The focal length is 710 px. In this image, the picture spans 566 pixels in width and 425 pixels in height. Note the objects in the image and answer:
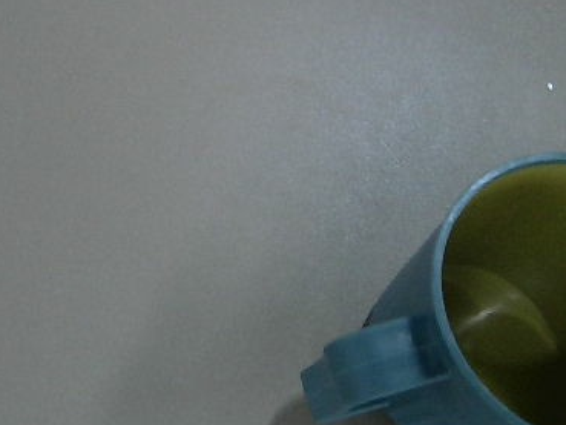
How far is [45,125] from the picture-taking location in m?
0.297

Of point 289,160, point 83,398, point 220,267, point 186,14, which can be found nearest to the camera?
point 83,398

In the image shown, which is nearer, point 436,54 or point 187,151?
point 187,151

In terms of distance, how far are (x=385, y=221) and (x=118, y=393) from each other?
0.127 meters

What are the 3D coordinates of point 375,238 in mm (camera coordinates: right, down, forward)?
(37, 10, 297)

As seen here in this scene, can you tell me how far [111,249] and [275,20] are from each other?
133mm

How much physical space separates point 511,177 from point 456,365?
63mm

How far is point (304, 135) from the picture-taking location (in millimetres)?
310

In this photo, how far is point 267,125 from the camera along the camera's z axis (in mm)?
310

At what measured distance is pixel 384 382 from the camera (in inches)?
7.52

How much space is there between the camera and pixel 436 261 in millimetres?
193

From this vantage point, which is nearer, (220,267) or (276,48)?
(220,267)

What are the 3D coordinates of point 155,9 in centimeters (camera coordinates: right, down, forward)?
(-6.0, -9.5, 32.4)

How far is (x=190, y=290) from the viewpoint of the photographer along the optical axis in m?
0.280

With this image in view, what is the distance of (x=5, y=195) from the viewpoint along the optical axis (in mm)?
284

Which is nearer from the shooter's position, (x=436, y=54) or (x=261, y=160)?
(x=261, y=160)

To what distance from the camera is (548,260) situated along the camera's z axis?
268 millimetres

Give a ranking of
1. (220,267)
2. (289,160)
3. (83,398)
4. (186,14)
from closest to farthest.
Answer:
(83,398) → (220,267) → (289,160) → (186,14)

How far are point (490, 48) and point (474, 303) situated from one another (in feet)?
0.407

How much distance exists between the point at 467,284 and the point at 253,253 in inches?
3.34

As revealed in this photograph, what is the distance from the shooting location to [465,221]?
0.244m

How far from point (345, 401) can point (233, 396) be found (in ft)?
0.268

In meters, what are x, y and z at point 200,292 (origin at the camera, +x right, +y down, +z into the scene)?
(-0.033, 0.031, 0.280)
